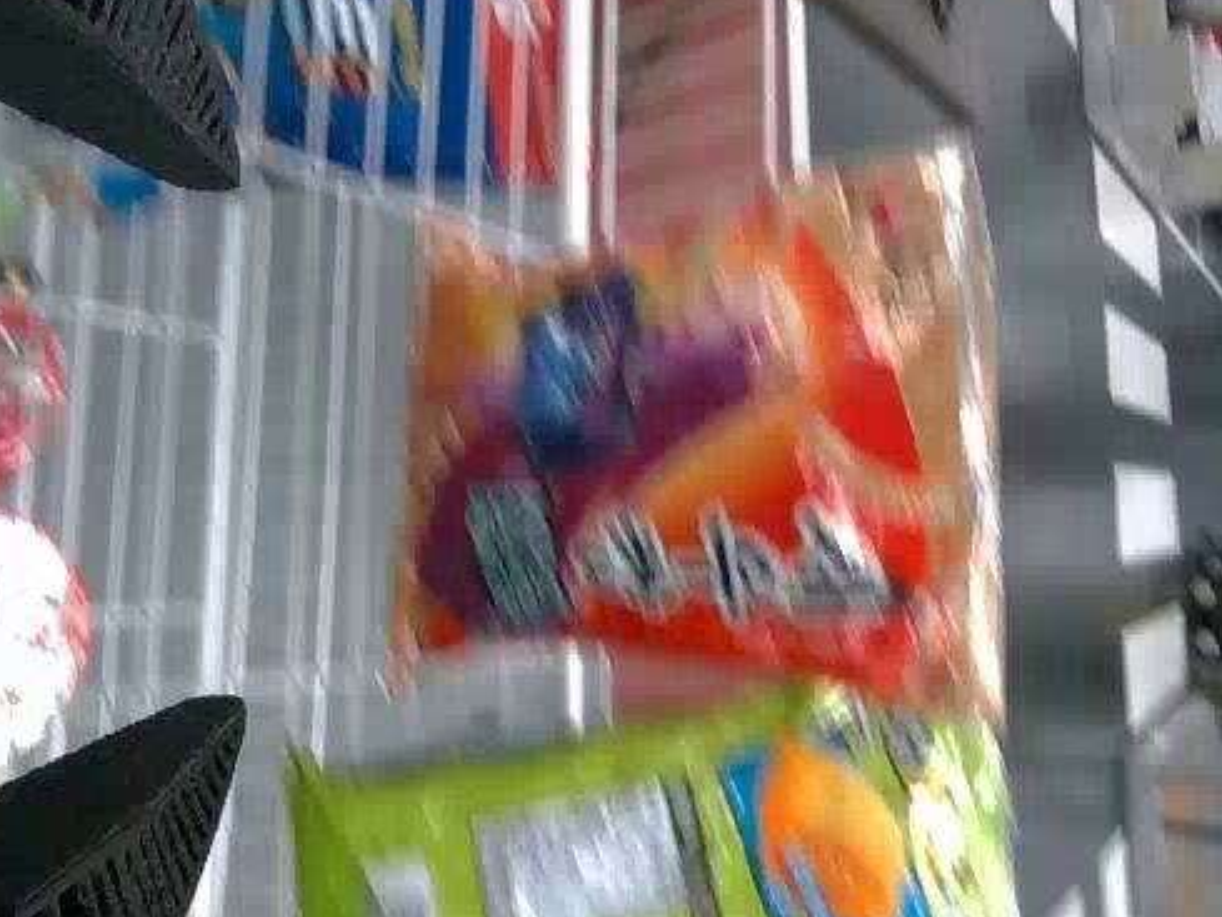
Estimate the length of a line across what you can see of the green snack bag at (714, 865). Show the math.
Physical size ≈ 21.6 cm
Edges: (298, 865), (1008, 865)
Size in pixels = 1008 - 298 = 710 px
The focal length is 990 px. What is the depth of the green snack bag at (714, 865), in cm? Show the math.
Distance = focal length · physical size / size in pixels = 990 · 21.6 / 710 = 30.1 cm
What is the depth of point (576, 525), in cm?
29.0
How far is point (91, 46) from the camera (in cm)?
11.6
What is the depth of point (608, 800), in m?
0.287
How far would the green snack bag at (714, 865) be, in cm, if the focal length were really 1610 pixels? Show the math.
Distance = focal length · physical size / size in pixels = 1610 · 21.6 / 710 = 49.0 cm
